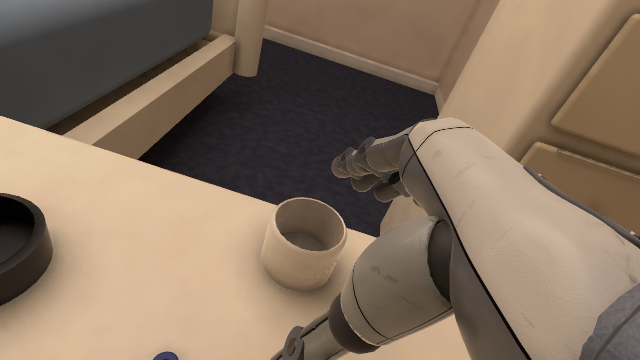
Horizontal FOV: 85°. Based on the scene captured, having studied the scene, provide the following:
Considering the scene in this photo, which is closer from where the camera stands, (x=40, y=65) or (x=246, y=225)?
(x=246, y=225)

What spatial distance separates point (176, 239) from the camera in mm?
301

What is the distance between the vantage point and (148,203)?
0.323 meters

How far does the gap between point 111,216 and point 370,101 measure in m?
2.430

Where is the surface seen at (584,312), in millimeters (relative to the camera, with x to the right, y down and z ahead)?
(46, 23, 61)

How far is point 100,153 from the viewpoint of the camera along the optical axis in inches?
14.00

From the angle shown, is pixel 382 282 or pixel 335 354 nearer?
pixel 382 282

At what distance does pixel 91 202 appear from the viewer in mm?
307

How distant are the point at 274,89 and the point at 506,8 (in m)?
1.602

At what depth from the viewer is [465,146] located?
0.111m

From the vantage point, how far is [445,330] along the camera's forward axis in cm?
30.3

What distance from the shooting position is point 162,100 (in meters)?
1.238

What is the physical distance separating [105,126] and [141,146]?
19.5 cm

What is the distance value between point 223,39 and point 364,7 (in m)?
1.516

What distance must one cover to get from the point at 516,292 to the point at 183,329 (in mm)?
235

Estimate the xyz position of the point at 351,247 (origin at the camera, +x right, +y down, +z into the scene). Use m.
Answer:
(0.031, 0.067, 0.349)

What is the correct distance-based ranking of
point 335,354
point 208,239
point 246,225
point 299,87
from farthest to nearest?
1. point 299,87
2. point 246,225
3. point 208,239
4. point 335,354

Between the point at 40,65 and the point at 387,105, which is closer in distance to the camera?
the point at 40,65

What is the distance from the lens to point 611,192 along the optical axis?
2.306 ft

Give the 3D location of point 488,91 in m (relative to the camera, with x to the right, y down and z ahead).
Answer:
(0.416, -0.218, 0.870)

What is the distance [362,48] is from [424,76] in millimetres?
591

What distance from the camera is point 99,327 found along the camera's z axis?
0.760ft

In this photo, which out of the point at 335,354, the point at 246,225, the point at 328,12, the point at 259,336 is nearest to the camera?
the point at 335,354
